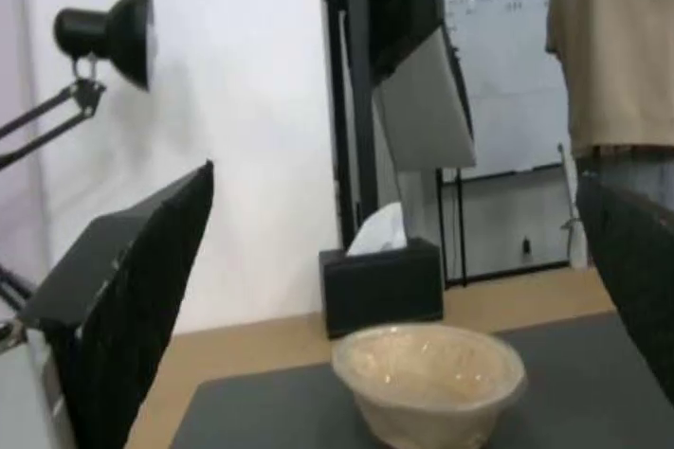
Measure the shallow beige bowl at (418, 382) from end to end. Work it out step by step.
Real span: about 13.3 cm
Endpoints: (378, 438), (458, 328)
Apparent span = sqrt((458 - 378)^2 + (438 - 328)^2) = 136 px
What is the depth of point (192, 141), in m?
0.87
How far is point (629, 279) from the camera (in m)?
0.11
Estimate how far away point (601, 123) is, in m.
1.34
